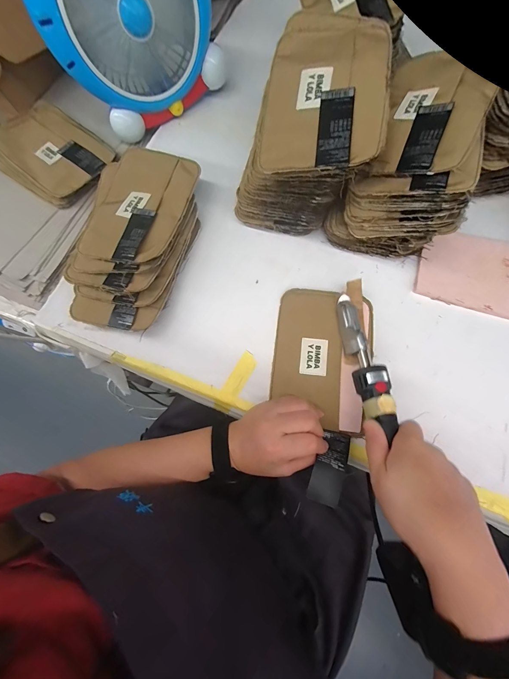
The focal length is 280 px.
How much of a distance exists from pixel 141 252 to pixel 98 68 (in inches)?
13.99

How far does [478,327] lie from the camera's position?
389 millimetres

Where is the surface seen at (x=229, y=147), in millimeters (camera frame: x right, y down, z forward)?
(-52, -392, 601)

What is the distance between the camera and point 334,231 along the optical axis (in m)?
0.399

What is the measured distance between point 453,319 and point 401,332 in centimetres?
7.4

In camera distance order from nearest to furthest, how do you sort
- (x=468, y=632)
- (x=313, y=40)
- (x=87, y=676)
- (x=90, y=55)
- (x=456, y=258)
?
1. (x=87, y=676)
2. (x=468, y=632)
3. (x=313, y=40)
4. (x=456, y=258)
5. (x=90, y=55)

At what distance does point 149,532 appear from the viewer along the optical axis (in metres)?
0.232

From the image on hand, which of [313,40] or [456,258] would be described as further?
[456,258]

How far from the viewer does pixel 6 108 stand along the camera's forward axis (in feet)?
1.825

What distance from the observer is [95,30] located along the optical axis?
439 mm

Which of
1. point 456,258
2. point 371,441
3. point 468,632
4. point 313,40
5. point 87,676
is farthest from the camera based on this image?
point 456,258

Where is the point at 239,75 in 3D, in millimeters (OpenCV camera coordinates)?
(-28, -475, 536)

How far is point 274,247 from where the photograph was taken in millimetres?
442

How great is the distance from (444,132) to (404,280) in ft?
0.553

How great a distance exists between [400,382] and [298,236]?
259mm

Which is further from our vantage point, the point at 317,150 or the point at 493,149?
the point at 493,149

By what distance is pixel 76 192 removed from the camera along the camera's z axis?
491 mm

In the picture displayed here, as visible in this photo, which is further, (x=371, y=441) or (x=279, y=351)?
(x=279, y=351)

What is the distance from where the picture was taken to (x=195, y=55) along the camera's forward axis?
19.34 inches

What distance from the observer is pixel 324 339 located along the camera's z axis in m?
0.379

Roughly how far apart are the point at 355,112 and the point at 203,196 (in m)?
0.257

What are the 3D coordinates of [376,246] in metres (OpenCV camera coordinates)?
(0.171, -0.128, 0.401)

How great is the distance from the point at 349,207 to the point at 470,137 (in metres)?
0.131
